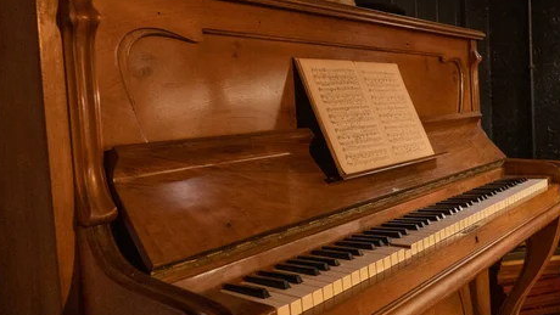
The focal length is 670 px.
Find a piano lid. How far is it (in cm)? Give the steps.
Pixel: (266, 187)
Edge pixels: (123, 209), (499, 155)
Size in pixels = sqrt((499 - 123)^2 + (209 - 155)^2) = 380 px
Physical size: about 83.4 cm
Depth = focal length * physical size / size in pixels = 670 * 83.4 / 380 = 147.0 cm
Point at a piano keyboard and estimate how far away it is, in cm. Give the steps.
Pixel: (375, 248)
Edge pixels: (224, 292), (546, 180)
Size in pixels = sqrt((546 - 224)^2 + (292 - 180)^2) = 341 px
Physical size: about 73.8 cm
Depth = focal length * physical size / size in pixels = 670 * 73.8 / 341 = 145.0 cm
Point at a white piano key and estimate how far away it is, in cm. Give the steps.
Pixel: (269, 302)
Edge pixels: (220, 290), (290, 313)
Size in pixels = sqrt((290 - 220)^2 + (313 - 290)^2) = 74 px
Physical size: about 13.0 cm
Depth = focal length * physical size / size in pixels = 670 * 13.0 / 74 = 117.7 cm
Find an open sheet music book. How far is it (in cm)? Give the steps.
Pixel: (364, 113)
Edge pixels: (296, 58), (415, 159)
Size in pixels = sqrt((415 - 296)^2 + (159 - 58)^2) = 156 px
Physical size: about 42.5 cm
Depth = focal length * physical size / size in pixels = 670 * 42.5 / 156 = 182.5 cm
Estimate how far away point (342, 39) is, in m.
1.888
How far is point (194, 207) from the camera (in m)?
1.365
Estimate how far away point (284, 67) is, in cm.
170.6
